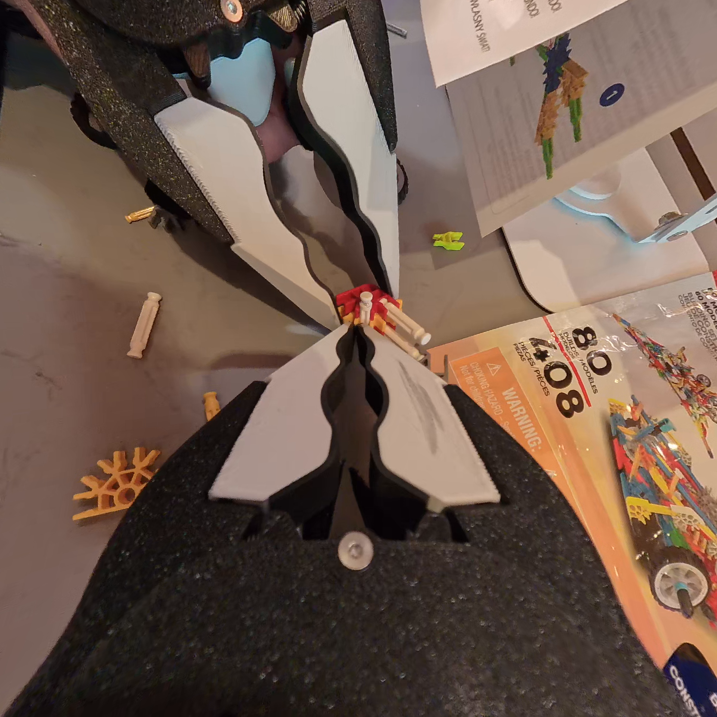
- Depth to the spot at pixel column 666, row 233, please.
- Depth: 20.3 cm.
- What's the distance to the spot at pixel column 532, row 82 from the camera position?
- 13.0 cm, roughly.
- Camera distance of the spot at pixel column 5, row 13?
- About 17.5 cm from the camera.
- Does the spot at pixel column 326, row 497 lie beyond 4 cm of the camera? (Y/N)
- Y
